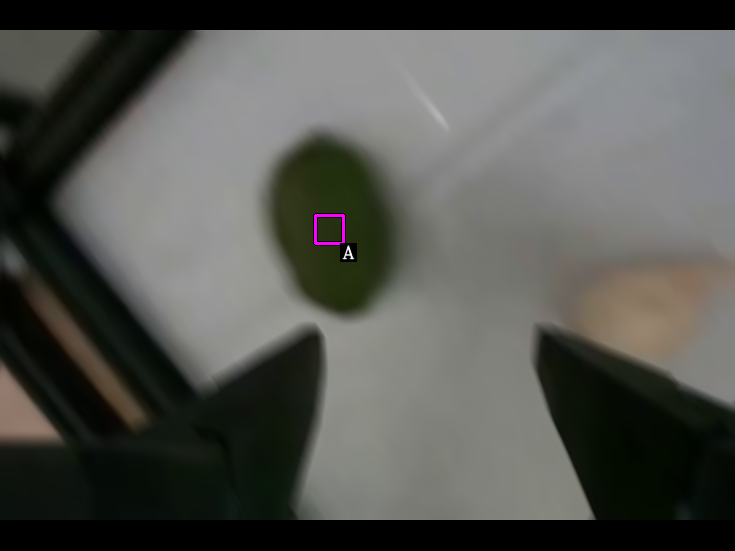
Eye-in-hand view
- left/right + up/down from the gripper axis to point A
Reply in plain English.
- 1.3 inches to the left and 0.7 inches up, roughly.
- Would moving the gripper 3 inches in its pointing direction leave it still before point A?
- no
